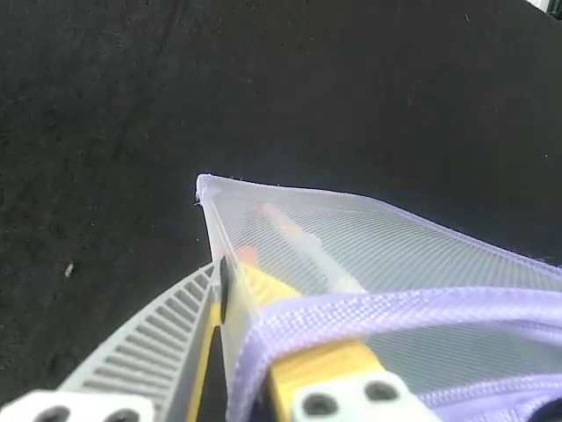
Operator: Tell me the depth offset from the spot at [156, 369] to the spot at [94, 90].
Robot: Around 167 mm.
Operator: distance camera the spot at [174, 88]
Robot: Around 262 mm.
Operator: Compared with the spot at [33, 69], is the spot at [515, 196] farther from the camera?
Robot: Yep.
Operator: Distance of the spot at [76, 107] from the lens?
Robot: Around 253 mm.
